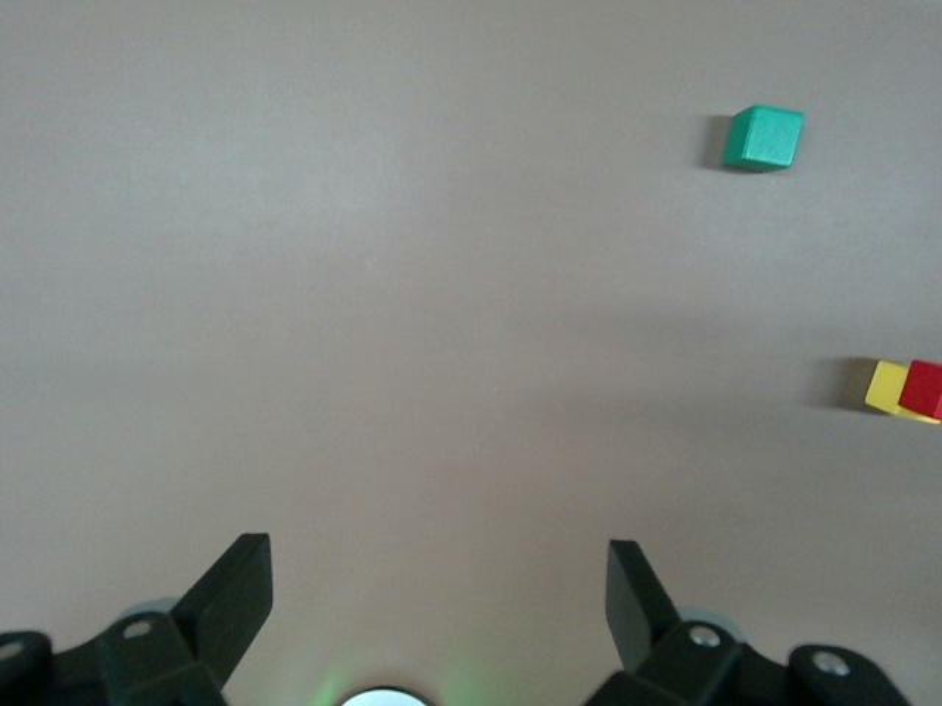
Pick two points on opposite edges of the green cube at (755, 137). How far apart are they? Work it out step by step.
Real size ≈ 6.6 cm
Edges: (727, 133), (796, 145)
Size in the image = √((796 - 727)² + (145 - 133)²) = 70 px
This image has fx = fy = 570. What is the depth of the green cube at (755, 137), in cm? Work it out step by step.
Distance from the camera = focal length · real size / size in the image = 570 · 6.6 / 70 = 53.7 cm
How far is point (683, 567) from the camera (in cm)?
66.8
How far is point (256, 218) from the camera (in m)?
0.60
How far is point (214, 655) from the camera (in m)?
0.12
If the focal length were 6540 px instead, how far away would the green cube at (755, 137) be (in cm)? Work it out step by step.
Distance from the camera = focal length · real size / size in the image = 6540 · 6.6 / 70 = 616.6 cm
